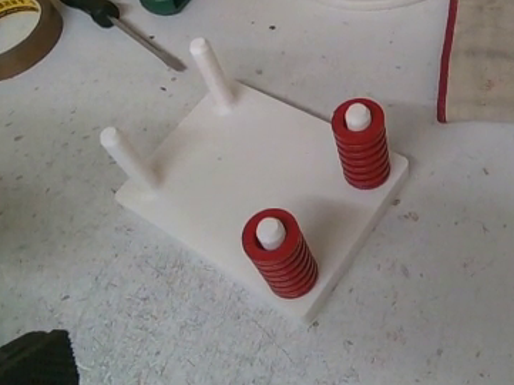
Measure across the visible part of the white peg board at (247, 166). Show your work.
Real span ≈ 12.0 cm
Edge pixels: (191, 250), (288, 105)
Span in pixels = √((288 - 191)² + (250 - 105)²) = 174 px
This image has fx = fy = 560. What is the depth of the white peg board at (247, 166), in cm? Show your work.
Distance = focal length × real span / span in pixels = 560 × 12.0 / 174 = 38.6 cm
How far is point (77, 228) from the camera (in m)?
0.375
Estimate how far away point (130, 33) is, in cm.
46.6
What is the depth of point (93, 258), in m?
0.360
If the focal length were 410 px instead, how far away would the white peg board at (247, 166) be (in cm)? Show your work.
Distance = focal length × real span / span in pixels = 410 × 12.0 / 174 = 28.3 cm
